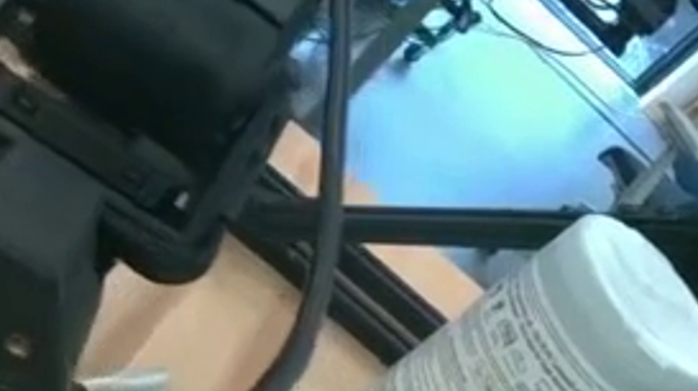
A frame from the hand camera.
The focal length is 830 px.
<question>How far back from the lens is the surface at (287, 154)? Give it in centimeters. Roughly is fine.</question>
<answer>71 centimeters</answer>
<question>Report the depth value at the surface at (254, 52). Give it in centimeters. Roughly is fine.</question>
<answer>21 centimeters</answer>
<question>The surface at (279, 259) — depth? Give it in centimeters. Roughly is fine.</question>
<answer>60 centimeters</answer>
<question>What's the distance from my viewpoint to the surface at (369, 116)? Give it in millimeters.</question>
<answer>2630 millimeters</answer>
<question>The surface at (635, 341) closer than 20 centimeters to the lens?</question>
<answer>no</answer>
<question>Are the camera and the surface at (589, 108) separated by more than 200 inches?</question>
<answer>no</answer>
